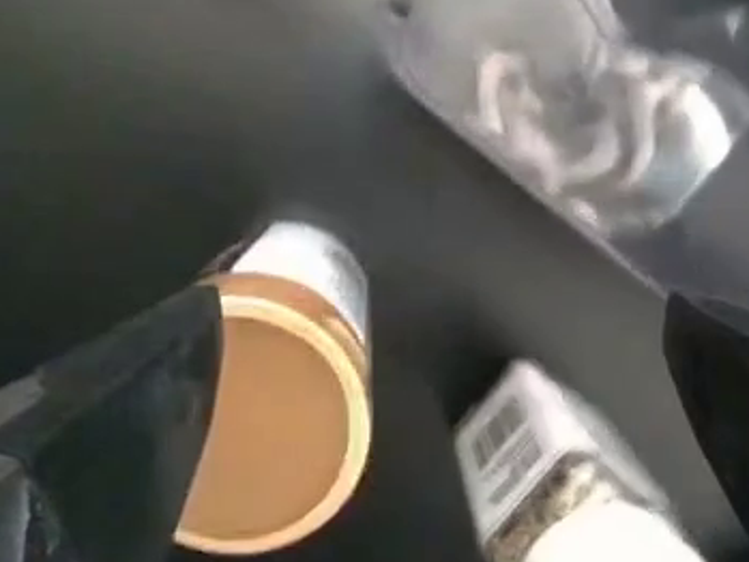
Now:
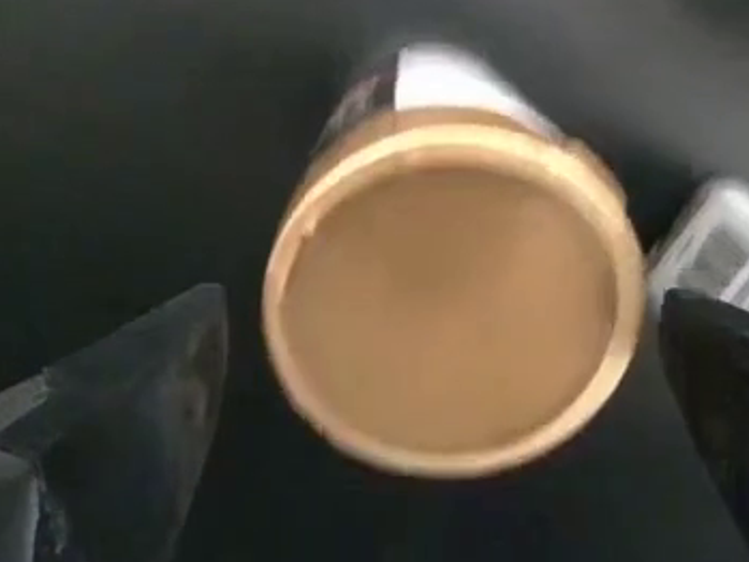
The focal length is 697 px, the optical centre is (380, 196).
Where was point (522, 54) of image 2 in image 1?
[384, 232]
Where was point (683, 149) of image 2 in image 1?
[503, 328]
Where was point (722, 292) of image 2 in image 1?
[495, 447]
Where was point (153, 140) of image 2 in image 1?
[77, 246]
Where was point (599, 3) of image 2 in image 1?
[448, 203]
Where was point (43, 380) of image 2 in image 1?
on the gripper
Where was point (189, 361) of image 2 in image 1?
on the gripper
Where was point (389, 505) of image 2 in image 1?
out of view
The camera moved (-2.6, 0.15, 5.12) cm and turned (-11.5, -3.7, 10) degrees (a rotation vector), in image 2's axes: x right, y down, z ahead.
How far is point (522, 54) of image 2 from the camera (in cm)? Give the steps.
Same point in image 1: (384, 232)
Lens distortion: small
With the camera's turn undone = (384, 232) rotated by (11.5, 3.7, -10) degrees = (423, 87)
Shift in x = 423 - 522 = -99 px
Pixels from centre = 423 - 380 = 43 px
Depth = (focal length · move right - pixels from centre · move ahead) / shift = (697 · (-2.6) - 43 · 5.12) / (-99) = (-1812.2 - 220.16) / (-99) = -2032.36 / (-99) = 20.5 cm
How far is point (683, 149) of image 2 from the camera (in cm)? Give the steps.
Same point in image 1: (503, 328)
Lens distortion: small
With the camera's turn undone = (503, 328) rotated by (11.5, 3.7, -10) degrees = (557, 161)
Shift in x = 557 - 683 = -126 px
Pixels from centre = 557 - 380 = 177 px
Depth = (focal length · move right - pixels from centre · move ahead) / shift = (697 · (-2.6) - 177 · 5.12) / (-126) = (-1812.2 - 906.24) / (-126) = -2718.44 / (-126) = 21.6 cm
